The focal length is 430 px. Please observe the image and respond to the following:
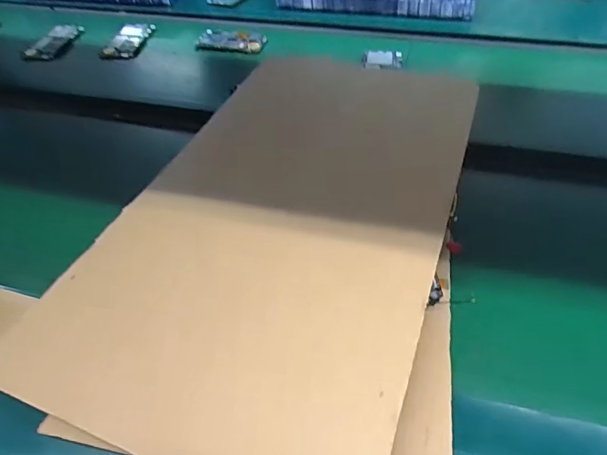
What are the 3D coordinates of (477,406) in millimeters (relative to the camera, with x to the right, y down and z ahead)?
(133, 136, 330)

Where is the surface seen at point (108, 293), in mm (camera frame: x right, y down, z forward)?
(-168, 57, 374)

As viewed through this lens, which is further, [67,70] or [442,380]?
[67,70]

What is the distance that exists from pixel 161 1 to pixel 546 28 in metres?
0.83

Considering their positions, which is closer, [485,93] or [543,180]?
[543,180]

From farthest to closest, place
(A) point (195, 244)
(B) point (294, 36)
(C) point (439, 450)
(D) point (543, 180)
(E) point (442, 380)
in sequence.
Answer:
(B) point (294, 36) → (D) point (543, 180) → (A) point (195, 244) → (E) point (442, 380) → (C) point (439, 450)

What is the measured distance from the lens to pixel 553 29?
978mm

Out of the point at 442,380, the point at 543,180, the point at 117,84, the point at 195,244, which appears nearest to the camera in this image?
the point at 442,380

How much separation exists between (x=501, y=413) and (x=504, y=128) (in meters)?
0.56

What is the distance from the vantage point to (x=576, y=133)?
28.40 inches

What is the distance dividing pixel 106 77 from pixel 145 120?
109 mm

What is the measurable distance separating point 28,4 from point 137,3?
202 millimetres

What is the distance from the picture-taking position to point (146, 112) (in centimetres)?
65.3

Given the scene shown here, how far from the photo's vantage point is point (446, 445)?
1.014 ft

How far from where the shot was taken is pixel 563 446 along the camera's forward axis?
0.31m

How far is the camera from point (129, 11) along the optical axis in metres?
0.83

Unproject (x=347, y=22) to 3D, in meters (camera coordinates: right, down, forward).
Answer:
(0.085, -0.397, 0.841)

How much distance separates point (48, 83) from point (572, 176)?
0.74 m

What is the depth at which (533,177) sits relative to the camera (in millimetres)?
538

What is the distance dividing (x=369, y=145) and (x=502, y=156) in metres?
0.18

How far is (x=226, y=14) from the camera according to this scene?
825 mm

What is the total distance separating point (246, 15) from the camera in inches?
32.52

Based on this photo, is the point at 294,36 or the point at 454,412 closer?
the point at 454,412
